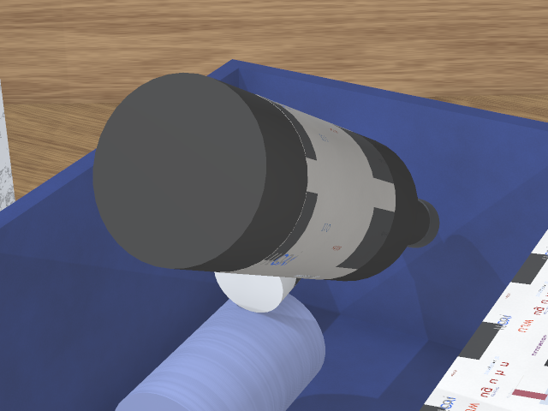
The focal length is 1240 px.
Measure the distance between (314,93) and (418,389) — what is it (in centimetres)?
19.7

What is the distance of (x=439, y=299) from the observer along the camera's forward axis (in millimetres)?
802

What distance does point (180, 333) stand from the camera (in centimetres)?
81.2

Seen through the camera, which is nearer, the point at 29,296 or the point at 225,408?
the point at 225,408

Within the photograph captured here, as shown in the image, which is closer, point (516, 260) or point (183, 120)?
point (183, 120)

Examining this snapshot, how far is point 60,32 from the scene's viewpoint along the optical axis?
3381 millimetres

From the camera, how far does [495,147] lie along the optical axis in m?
0.73

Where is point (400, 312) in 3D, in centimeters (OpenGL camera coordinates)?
(8.4, -7.1, -82.2)

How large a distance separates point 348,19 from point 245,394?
2836 millimetres

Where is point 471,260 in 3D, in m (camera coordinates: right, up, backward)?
(0.124, -0.035, -0.777)

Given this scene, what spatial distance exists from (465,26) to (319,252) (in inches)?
116.46

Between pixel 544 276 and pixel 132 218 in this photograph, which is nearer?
pixel 132 218

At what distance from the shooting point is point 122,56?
11.220 ft

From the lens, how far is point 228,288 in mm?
668

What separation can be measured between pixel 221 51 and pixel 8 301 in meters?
2.82

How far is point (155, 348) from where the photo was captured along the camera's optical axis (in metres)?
0.79

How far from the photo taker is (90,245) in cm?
69.4

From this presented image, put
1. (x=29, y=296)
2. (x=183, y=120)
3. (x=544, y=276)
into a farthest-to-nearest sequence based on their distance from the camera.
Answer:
(x=29, y=296)
(x=544, y=276)
(x=183, y=120)

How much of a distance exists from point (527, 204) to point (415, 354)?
0.13 meters

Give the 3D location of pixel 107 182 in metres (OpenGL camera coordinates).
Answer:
(-0.066, 0.009, -0.488)

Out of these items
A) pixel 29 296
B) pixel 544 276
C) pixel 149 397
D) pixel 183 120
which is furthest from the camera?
pixel 29 296

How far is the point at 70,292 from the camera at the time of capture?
0.69 metres

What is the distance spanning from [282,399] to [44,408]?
5.45 inches
